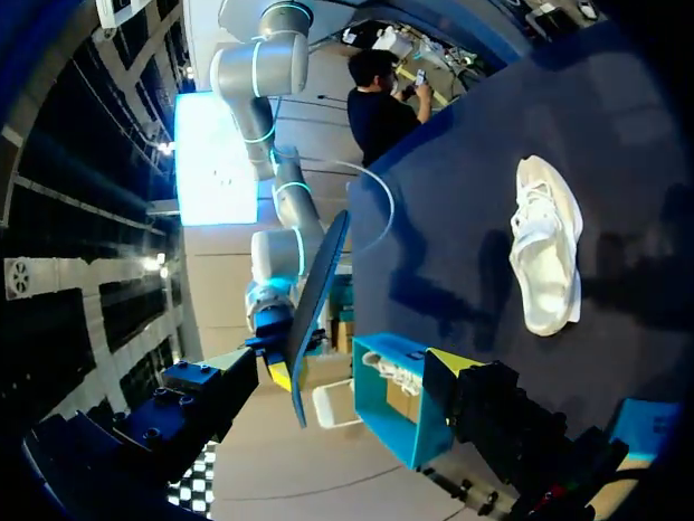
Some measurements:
**Question:** is the camera less than 0.8 metres away from point (x=510, y=123)
**Answer:** yes

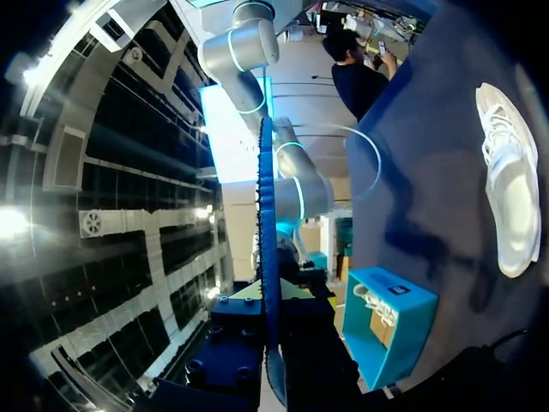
**Question:** is the camera less than 3.2 metres away from point (x=229, y=259)
**Answer:** no

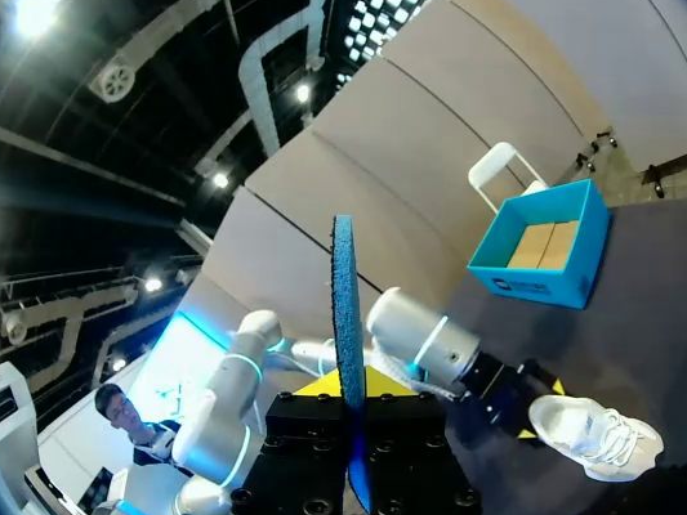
**Question:** is the camera less than 0.7 metres away from point (x=557, y=402)
**Answer:** yes

